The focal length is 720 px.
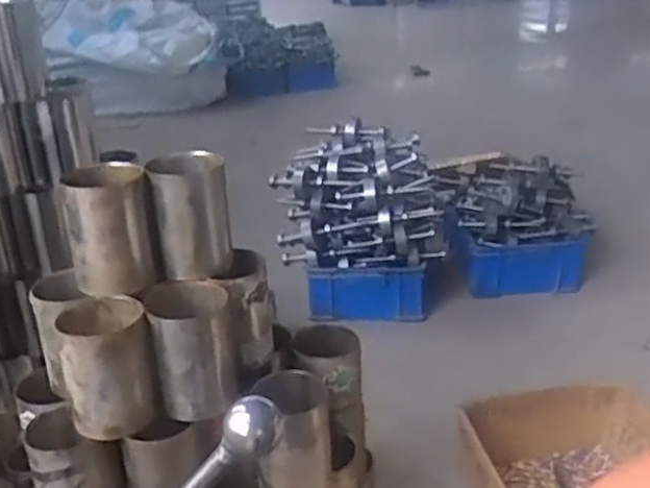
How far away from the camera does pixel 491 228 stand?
1813 millimetres

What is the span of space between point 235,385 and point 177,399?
0.222ft

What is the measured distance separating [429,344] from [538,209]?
44.3 cm

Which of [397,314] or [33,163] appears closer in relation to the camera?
[33,163]

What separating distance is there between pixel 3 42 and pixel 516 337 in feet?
4.22

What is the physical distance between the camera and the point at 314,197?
1.71 metres

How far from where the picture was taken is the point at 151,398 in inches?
31.66

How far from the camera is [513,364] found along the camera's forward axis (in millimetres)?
1775

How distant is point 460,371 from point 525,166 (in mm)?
542

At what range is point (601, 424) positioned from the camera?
1260 millimetres

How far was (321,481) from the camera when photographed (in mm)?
867

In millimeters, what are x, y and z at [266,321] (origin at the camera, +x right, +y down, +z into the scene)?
(-75, 99, 926)

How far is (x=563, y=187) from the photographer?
1868 millimetres

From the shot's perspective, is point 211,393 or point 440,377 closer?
point 211,393

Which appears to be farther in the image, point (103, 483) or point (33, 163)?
point (33, 163)

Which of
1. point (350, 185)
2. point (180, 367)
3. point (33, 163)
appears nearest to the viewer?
point (180, 367)

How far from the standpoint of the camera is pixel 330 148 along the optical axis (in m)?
1.83

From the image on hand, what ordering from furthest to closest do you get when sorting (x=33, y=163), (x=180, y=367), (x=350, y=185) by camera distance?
(x=350, y=185)
(x=33, y=163)
(x=180, y=367)

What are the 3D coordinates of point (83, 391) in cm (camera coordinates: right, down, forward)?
(-25.6, 15.6, 77.5)

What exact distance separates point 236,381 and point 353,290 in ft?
3.01

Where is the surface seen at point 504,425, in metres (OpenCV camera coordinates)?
(0.309, 0.313, 1.235)

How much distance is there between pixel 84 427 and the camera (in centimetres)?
79.8

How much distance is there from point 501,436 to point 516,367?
562 mm
